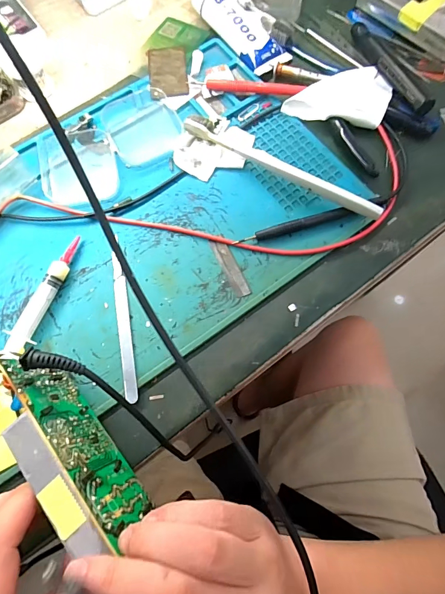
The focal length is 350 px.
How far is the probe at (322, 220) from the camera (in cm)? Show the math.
Opposite edges: (237, 242), (388, 201)
Real size ≈ 12.9 cm
Size in pixels = √((388 - 237)² + (242 - 201)²) = 156 px
Distance = focal length × real size / size in pixels = 350 × 12.9 / 156 = 28.9 cm
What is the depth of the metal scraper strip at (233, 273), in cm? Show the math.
Opposite edges: (217, 243), (244, 296)
Real size ≈ 4.8 cm
Size in pixels = √((244 - 217)² + (296 - 243)²) = 59 px
Distance = focal length × real size / size in pixels = 350 × 4.8 / 59 = 28.5 cm
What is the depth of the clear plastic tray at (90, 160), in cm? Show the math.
Opposite edges: (39, 167), (117, 167)
Real size ≈ 6.9 cm
Size in pixels = 117 - 39 = 78 px
Distance = focal length × real size / size in pixels = 350 × 6.9 / 78 = 31.0 cm
